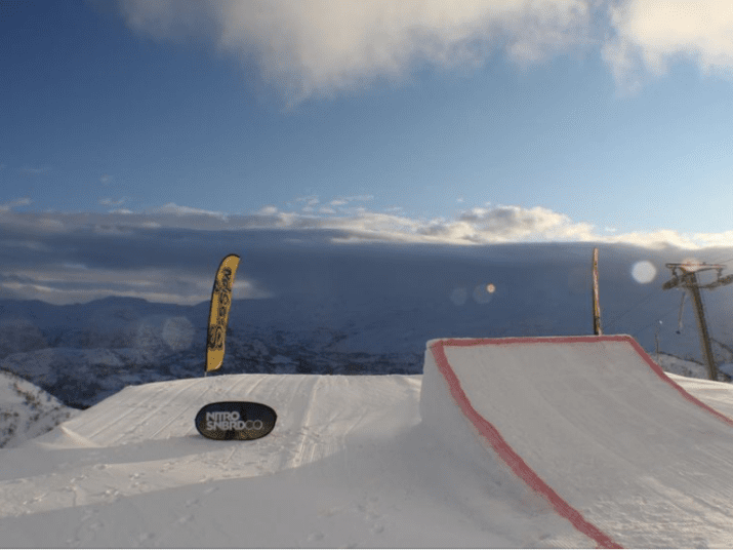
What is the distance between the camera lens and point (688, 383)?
14.3 metres

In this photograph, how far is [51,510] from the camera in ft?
17.6

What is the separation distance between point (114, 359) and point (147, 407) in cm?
7144

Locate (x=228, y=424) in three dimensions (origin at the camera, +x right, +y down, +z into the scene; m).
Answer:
(-2.44, 2.66, 9.10)

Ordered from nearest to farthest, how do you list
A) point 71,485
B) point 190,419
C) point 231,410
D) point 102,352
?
point 71,485
point 231,410
point 190,419
point 102,352

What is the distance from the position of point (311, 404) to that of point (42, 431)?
8103mm

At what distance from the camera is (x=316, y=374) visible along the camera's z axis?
16585 millimetres

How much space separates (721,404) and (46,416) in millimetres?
18273

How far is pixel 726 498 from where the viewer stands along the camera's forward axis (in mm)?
5590

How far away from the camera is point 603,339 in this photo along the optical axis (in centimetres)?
1079

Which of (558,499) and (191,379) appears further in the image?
(191,379)

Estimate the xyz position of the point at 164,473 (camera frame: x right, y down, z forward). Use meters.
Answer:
(-2.70, 2.67, 6.92)

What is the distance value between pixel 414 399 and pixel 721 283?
712 inches

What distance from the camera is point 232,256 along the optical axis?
12559mm

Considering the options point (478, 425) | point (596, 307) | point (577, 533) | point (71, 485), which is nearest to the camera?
point (577, 533)

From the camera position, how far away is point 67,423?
10199mm

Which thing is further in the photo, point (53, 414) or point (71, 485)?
point (53, 414)

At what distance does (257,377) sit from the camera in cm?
1553

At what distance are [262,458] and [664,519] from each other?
5.55m

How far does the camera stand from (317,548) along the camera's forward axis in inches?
182

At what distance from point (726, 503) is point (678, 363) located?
55.4 m

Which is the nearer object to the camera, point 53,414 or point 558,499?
point 558,499

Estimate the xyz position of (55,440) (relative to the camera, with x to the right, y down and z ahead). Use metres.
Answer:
(-5.04, 2.70, 8.48)
